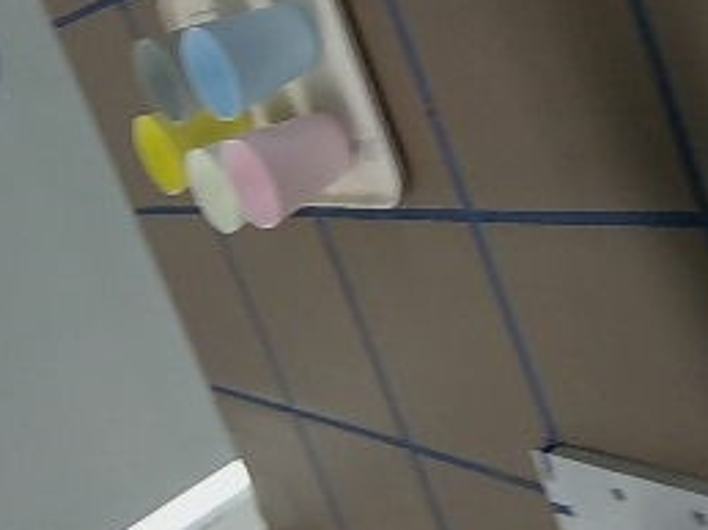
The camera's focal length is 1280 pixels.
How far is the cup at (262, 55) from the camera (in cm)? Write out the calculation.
True size ≈ 10.2 cm
Opposite edges: (191, 79), (316, 38)
Size in the image = √((316 − 191)² + (79 − 38)²) = 132 px
Distance = focal length × true size / size in the image = 1280 × 10.2 / 132 = 98.9 cm
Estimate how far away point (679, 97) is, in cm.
70.8
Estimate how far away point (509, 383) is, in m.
0.99
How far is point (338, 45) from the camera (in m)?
0.97
